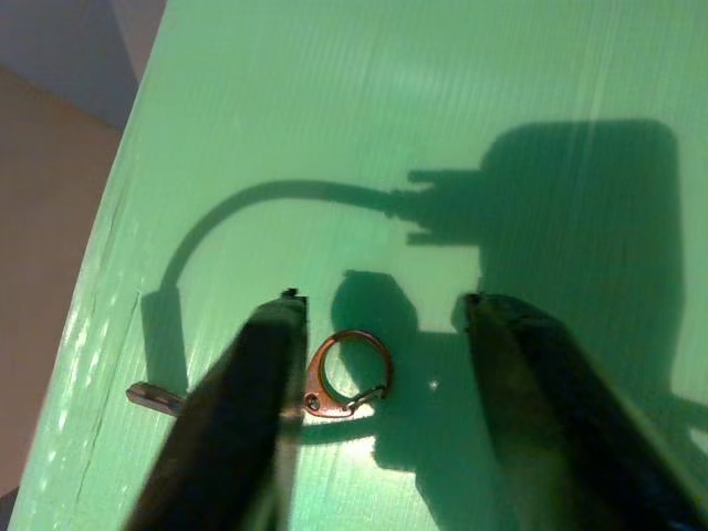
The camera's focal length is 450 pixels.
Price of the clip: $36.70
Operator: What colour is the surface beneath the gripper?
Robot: Green
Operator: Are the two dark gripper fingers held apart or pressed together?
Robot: Held apart
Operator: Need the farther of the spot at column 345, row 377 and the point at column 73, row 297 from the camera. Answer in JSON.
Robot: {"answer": "point at column 73, row 297"}
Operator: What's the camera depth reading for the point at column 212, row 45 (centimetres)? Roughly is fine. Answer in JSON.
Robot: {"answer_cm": 15}
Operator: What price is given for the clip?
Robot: $36.70
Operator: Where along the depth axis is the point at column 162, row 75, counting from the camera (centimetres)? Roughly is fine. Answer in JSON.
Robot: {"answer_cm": 15}
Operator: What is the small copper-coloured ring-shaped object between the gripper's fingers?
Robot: It looks like a small round carabiner-style clip.
